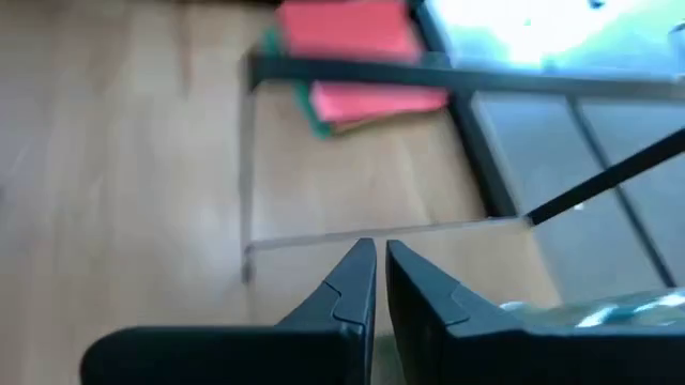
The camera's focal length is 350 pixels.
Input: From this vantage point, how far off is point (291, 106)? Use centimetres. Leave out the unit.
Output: 29.5
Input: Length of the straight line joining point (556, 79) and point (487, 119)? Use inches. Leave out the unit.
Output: 9.5
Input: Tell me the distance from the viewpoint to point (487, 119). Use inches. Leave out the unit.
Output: 13.0
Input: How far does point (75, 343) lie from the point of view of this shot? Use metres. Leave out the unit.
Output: 0.188
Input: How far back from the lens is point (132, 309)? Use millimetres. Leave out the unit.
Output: 202
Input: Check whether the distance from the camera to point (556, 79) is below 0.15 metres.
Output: yes
